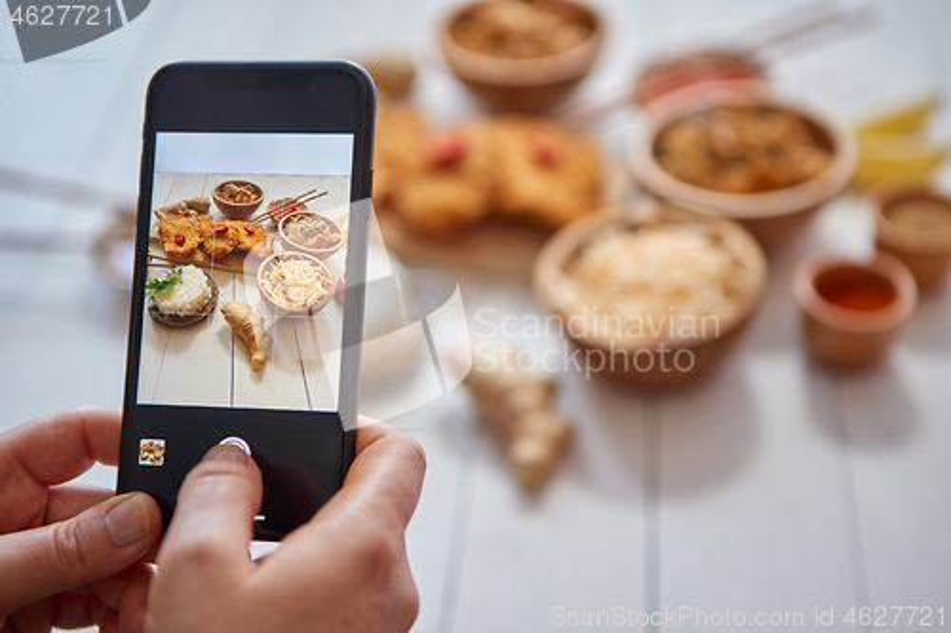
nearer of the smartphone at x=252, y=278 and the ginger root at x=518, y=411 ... smartphone
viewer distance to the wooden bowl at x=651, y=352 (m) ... 0.511
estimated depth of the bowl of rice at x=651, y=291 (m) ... 0.532
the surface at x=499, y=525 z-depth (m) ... 0.496
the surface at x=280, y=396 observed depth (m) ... 0.336
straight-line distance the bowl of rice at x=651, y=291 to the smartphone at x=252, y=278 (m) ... 0.263
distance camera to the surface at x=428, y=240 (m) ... 0.630
